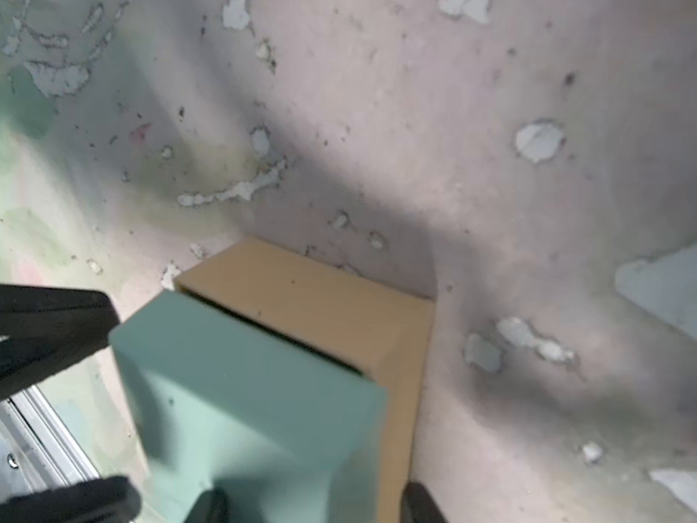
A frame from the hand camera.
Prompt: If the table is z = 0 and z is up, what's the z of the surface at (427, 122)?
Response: ~0 millimetres.

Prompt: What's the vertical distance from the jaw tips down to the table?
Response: ~33 millimetres.

